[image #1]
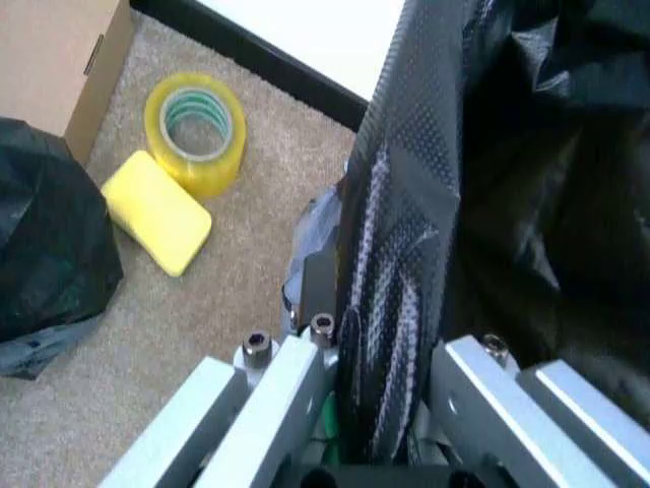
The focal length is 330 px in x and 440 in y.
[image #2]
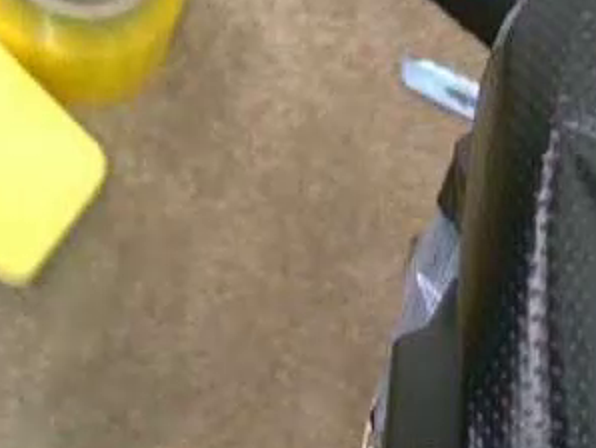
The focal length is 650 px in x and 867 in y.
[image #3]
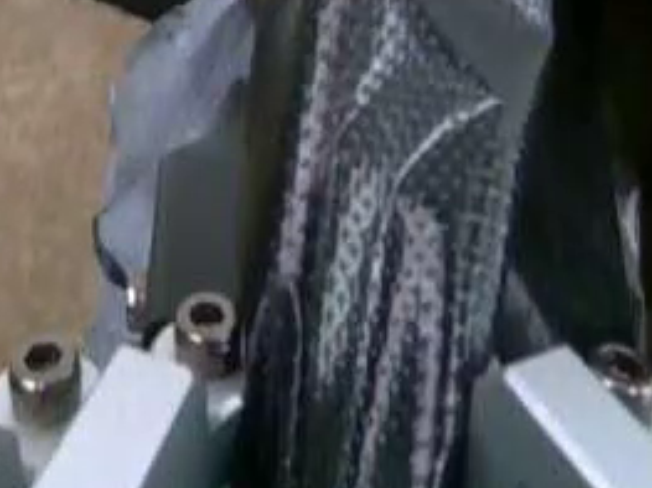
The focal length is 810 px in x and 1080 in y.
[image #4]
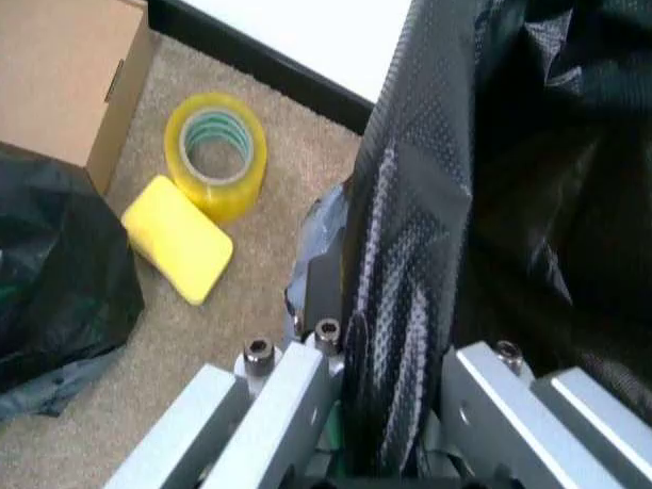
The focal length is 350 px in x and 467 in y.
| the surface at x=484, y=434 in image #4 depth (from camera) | 0.076 m |
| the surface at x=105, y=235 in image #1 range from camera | 0.301 m |
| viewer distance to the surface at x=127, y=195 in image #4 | 0.412 m |
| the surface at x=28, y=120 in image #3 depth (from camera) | 0.466 m |
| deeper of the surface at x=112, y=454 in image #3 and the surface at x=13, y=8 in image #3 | the surface at x=13, y=8 in image #3 |
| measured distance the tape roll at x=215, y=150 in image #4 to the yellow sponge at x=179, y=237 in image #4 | 0.114 m |
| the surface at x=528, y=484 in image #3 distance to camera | 0.085 m |
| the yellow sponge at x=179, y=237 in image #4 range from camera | 0.387 m |
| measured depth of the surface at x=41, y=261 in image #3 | 0.442 m |
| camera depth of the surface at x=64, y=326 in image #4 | 0.275 m |
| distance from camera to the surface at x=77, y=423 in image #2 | 0.354 m |
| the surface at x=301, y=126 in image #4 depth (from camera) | 0.512 m |
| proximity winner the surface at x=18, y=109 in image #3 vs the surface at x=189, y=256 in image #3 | the surface at x=189, y=256 in image #3 |
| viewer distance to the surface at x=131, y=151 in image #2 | 0.402 m |
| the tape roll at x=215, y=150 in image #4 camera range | 0.458 m |
